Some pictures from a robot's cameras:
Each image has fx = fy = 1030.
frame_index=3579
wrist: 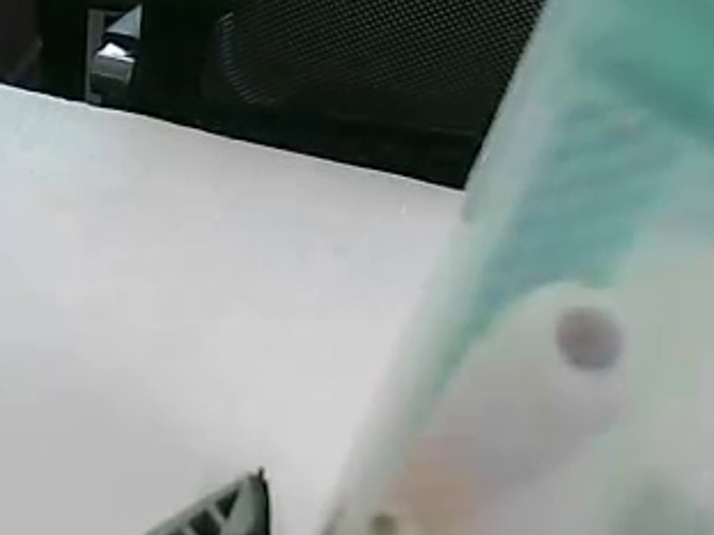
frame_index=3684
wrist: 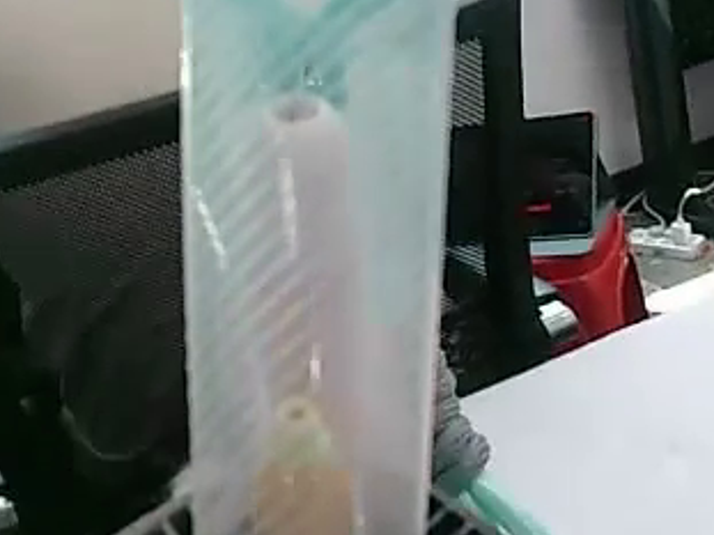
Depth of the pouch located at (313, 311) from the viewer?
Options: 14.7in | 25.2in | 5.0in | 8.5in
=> 5.0in
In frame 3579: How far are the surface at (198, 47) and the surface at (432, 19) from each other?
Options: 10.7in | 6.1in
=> 6.1in
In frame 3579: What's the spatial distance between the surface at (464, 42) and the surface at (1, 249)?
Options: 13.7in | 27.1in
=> 13.7in
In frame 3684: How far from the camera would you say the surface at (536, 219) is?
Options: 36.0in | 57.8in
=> 57.8in
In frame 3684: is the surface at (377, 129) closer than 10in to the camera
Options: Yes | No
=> Yes
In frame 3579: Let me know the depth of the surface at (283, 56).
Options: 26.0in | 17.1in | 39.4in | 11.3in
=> 26.0in
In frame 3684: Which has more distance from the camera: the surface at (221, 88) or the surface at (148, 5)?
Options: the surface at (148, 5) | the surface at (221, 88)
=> the surface at (148, 5)
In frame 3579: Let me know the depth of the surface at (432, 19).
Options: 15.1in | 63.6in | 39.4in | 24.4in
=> 24.4in
